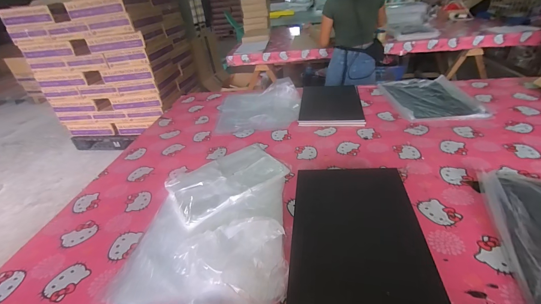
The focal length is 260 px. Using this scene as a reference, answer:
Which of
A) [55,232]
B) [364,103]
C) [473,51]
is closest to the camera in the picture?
[55,232]

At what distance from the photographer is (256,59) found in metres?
2.45

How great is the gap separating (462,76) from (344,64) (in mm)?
1190

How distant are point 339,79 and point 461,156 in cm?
136.9

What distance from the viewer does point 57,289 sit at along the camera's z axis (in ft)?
1.83

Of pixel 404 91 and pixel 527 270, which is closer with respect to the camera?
pixel 527 270

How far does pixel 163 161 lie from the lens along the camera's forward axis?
3.145ft

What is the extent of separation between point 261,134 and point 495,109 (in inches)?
35.40

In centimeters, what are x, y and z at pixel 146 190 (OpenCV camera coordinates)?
(-39.2, 12.1, 82.8)

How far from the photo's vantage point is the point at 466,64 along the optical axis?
2.26m

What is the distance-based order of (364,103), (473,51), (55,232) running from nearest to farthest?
(55,232) → (364,103) → (473,51)

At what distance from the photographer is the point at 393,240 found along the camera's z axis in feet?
1.59

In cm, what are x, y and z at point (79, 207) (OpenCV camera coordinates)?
(-57.3, 16.7, 78.9)

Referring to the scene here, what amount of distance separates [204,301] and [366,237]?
0.33 metres

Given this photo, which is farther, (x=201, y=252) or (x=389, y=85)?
(x=389, y=85)

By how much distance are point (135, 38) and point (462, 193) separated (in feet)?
9.19

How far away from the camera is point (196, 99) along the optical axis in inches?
58.51

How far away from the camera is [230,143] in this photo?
1.01m

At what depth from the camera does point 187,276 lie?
51.7 centimetres

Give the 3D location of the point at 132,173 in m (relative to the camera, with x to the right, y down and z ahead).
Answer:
(-0.472, 0.075, 0.898)

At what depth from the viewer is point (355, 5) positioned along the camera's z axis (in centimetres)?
176.6

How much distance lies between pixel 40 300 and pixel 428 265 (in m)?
0.76

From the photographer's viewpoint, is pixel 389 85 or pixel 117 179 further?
pixel 389 85
